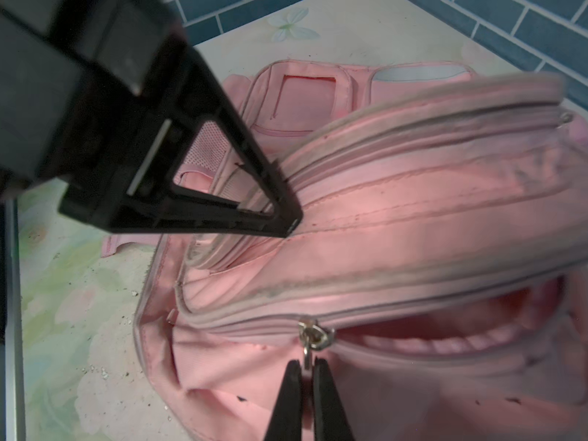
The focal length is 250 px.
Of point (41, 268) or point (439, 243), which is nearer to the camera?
point (439, 243)

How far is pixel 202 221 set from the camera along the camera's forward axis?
10.9 cm

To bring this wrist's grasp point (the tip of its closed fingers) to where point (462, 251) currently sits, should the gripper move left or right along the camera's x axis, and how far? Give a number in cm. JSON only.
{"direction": "right", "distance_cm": 5.4}

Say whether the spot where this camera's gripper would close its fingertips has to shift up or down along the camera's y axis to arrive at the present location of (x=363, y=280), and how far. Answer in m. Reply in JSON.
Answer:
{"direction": "up", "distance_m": 0.035}

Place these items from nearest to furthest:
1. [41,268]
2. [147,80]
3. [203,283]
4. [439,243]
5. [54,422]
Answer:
[147,80]
[439,243]
[203,283]
[54,422]
[41,268]

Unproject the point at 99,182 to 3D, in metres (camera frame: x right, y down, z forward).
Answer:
(-0.061, -0.011, 0.082)

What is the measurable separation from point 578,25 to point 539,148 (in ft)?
1.352

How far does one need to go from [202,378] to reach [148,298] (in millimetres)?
61

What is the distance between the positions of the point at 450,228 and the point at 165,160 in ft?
0.344

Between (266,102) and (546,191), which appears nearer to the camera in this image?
(546,191)

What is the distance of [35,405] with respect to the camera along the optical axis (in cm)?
23.4

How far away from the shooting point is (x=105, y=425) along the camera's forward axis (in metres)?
0.220

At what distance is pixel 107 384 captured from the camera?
234mm

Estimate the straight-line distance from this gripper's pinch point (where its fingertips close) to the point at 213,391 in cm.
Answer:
9.2

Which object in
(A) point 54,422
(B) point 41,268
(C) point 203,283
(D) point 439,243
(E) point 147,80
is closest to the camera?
(E) point 147,80

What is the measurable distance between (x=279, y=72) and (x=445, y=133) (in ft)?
0.895

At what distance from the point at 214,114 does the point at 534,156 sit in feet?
0.410

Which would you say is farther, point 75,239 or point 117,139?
point 75,239

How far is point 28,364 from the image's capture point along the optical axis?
0.826 ft

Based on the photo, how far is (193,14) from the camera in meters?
0.506

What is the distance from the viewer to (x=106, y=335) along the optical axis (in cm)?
25.6

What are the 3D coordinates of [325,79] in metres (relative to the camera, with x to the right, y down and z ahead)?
(0.040, -0.166, 0.318)

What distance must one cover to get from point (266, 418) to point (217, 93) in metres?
0.166

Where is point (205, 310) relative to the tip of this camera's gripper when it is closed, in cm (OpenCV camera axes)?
(-4.7, -1.2, 3.2)

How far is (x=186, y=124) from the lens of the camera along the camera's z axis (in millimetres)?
85

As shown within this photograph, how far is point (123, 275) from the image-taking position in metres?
0.284

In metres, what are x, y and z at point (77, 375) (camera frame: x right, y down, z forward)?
(-0.207, 0.140, 0.241)
